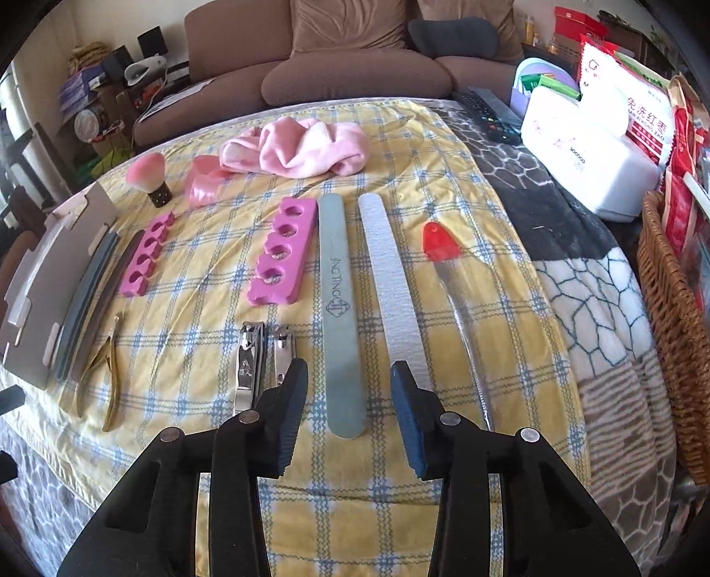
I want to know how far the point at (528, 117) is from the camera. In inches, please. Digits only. 9.2
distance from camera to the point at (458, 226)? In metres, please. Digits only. 0.189
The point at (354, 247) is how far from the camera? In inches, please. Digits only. 7.4
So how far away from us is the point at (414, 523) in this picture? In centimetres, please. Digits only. 9.3
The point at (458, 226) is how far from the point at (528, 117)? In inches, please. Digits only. 9.0
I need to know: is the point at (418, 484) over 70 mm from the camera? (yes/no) Yes.
